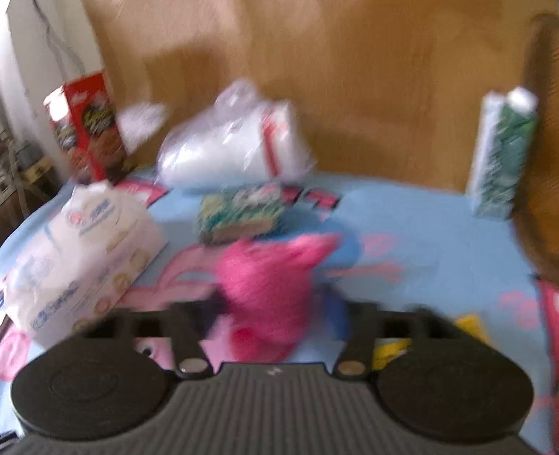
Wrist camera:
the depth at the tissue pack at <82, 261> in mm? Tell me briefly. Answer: Close to 155 mm.
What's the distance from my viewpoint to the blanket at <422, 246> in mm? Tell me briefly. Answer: Depth: 190 mm.
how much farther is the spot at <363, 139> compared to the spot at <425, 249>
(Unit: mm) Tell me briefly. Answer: by 116 mm
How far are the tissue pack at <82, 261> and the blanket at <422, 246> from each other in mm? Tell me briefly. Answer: About 259 mm apart.
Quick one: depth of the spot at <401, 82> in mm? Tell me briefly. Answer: Around 240 mm.
